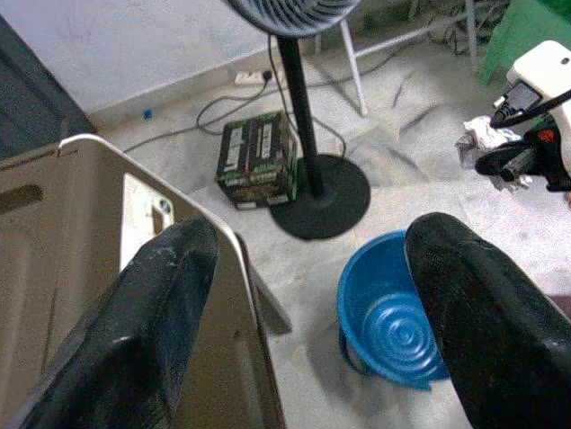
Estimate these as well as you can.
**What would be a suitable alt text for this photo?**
A gripper's view down at a pale floor with a blue bucket, a standing fan and a printed box.

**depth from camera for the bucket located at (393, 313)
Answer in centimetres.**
83.3 cm

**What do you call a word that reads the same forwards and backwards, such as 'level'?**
A palindrome

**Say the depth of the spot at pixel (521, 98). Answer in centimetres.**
27.4 cm

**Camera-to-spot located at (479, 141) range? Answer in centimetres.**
32.8 cm

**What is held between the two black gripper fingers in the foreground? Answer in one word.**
Nothing

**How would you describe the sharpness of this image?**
The image is somewhat soft and grainy, with little fine detail.

